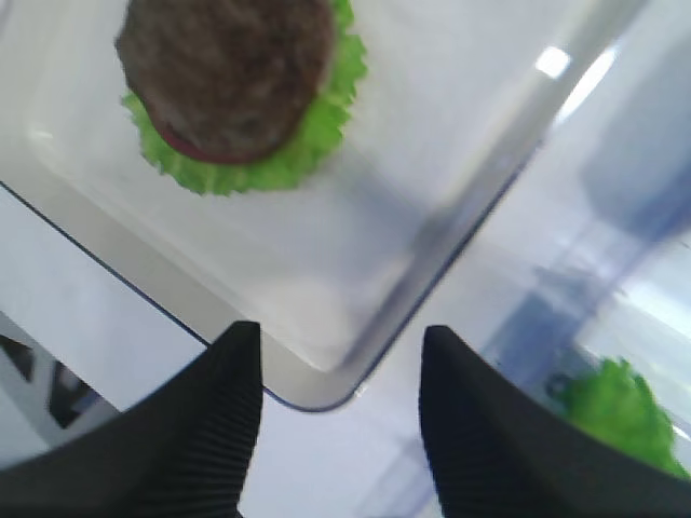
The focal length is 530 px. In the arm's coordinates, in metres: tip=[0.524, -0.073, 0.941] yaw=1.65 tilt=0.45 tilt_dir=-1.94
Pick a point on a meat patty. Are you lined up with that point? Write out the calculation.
Meat patty: pixel (224, 72)
Going straight down, the gripper lands at: (453, 254)
Error right in the image: about -0.082 m
Error up in the image: about 0.074 m
Image right, in the arm's axes = (cos(yaw), sin(yaw)) = (cos(1.65), sin(1.65)) = (-0.079, 0.997)
Image up, in the arm's axes = (-sin(yaw), cos(yaw)) = (-0.997, -0.079)
Move = error right * image right + error up * image up = -0.082 * (-0.079, 0.997) + 0.074 * (-0.997, -0.079) = (-0.067, -0.088) m
New position = tip + move = (0.524, -0.073) + (-0.067, -0.088) = (0.457, -0.161) m
Length of the move = sqrt((-0.067)^2 + (-0.088)^2) = 0.111 m
Lined up (within 0.02 m)? 0.111 >= 0.02, so no
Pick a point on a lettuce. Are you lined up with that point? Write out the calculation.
Lettuce: pixel (317, 137)
Going straight down, the gripper lands at: (453, 254)
Error right in the image: about -0.052 m
Error up in the image: about 0.049 m
Image right, in the arm's axes = (cos(yaw), sin(yaw)) = (cos(1.65), sin(1.65)) = (-0.079, 0.997)
Image up, in the arm's axes = (-sin(yaw), cos(yaw)) = (-0.997, -0.079)
Move = error right * image right + error up * image up = -0.052 * (-0.079, 0.997) + 0.049 * (-0.997, -0.079) = (-0.045, -0.056) m
New position = tip + move = (0.524, -0.073) + (-0.045, -0.056) = (0.479, -0.129) m
Length of the move = sqrt((-0.045)^2 + (-0.056)^2) = 0.072 m
Lined up (within 0.02 m)? 0.072 >= 0.02, so no
